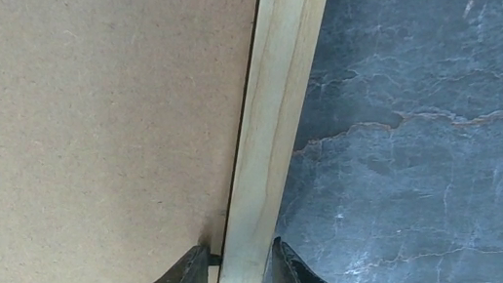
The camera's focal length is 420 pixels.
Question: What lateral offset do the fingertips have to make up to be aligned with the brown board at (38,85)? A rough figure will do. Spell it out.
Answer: Left by six centimetres

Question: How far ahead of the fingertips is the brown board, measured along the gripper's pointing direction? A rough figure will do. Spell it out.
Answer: Two centimetres

